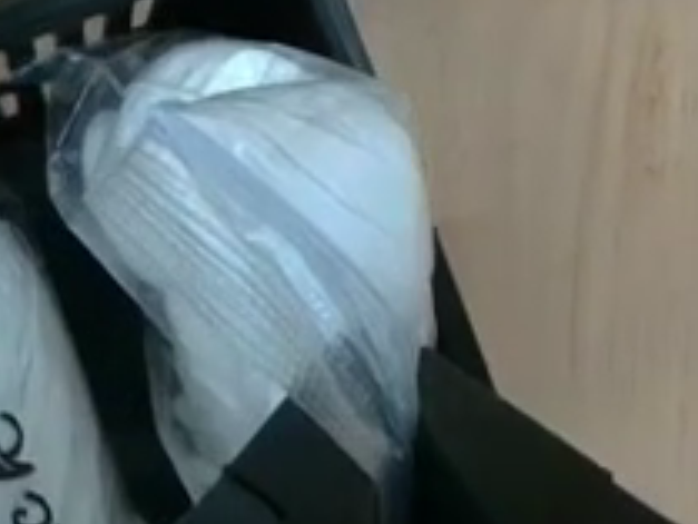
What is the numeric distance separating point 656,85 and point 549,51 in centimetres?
2.4

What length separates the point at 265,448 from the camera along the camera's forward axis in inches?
3.17

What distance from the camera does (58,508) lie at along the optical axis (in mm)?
135

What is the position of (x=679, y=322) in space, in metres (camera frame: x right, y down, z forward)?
(0.066, 0.012, 0.222)

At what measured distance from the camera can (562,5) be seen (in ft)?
0.685

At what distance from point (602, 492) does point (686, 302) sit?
0.156 metres

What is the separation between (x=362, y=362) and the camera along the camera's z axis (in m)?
0.099

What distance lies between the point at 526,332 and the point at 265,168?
11.6 centimetres

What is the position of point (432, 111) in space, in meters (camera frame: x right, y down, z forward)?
(0.015, -0.028, 0.202)

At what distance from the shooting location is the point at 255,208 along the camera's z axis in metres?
0.106

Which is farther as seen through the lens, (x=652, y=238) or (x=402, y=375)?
(x=652, y=238)

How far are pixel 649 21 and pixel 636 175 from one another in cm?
3.0

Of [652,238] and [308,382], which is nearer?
[308,382]

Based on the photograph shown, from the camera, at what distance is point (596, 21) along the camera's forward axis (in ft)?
0.693

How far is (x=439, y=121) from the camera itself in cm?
20.3

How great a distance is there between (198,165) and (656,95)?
134mm

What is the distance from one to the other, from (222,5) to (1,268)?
46 millimetres

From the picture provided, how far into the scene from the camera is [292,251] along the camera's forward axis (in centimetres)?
10.4

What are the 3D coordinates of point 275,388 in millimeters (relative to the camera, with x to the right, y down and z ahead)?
(-7, 12, 104)

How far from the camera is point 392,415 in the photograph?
91 mm
